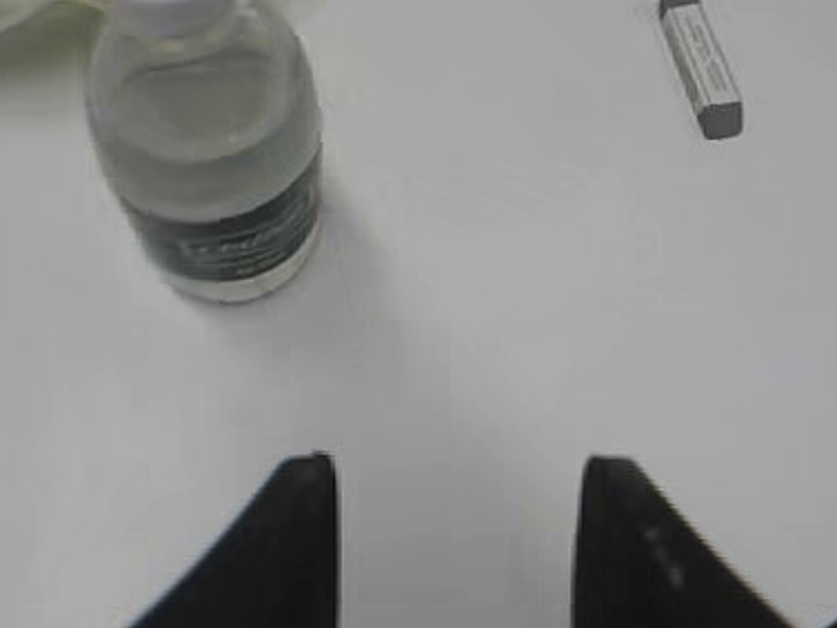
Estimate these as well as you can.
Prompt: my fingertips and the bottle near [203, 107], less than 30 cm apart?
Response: yep

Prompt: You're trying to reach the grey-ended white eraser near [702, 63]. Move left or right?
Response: right

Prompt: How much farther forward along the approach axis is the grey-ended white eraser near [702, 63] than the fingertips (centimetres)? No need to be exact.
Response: 31 cm

